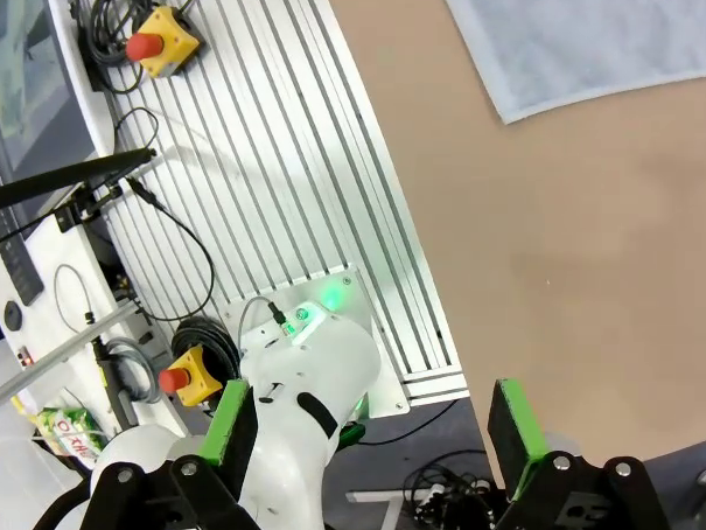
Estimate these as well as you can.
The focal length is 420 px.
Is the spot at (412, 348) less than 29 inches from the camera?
yes
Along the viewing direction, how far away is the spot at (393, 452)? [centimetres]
164.4 centimetres
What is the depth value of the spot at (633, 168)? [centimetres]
30.3 centimetres
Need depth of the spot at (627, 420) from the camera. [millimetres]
381 millimetres
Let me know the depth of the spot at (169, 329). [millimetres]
706 millimetres
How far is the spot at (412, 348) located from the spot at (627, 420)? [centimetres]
30.5 centimetres
